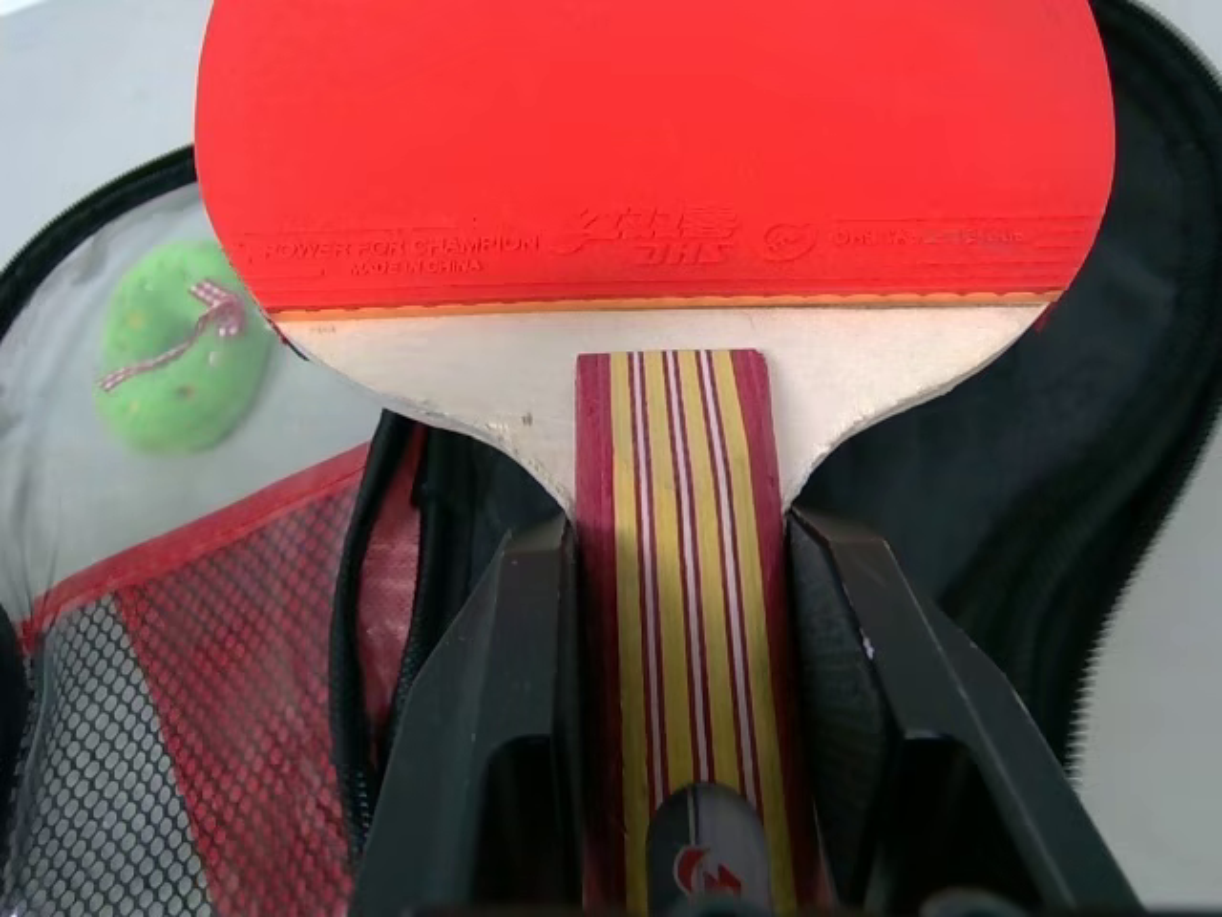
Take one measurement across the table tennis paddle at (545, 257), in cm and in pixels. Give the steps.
Real size ~ 12.5 cm
Opposite edges: (230, 257), (1083, 257)
Size in the image = 1083 - 230 = 853 px
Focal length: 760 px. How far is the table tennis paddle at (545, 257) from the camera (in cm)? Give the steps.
Depth = focal length * real size / size in the image = 760 * 12.5 / 853 = 11.1 cm
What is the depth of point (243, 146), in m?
0.113
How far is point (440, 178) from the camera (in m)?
0.111
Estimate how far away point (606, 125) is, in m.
0.112
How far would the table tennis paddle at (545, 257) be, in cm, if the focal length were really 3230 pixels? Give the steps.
Depth = focal length * real size / size in the image = 3230 * 12.5 / 853 = 47.3 cm
